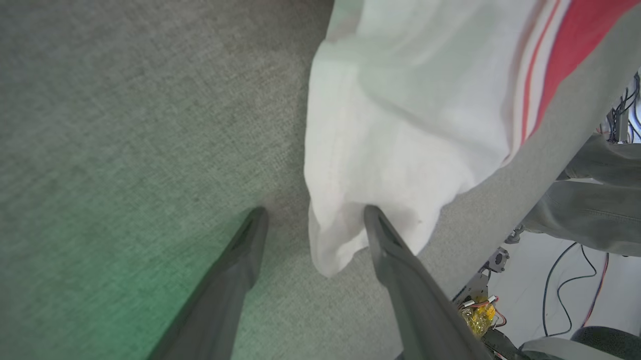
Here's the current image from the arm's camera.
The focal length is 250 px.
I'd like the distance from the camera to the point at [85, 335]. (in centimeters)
About 7.0 cm
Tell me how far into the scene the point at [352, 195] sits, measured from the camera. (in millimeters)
About 94 mm
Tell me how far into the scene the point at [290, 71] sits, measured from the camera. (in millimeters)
About 78 mm
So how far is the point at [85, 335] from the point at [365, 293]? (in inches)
About 4.1 in
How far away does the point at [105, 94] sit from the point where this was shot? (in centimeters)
About 6.2 cm
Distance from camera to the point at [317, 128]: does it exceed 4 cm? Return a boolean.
True
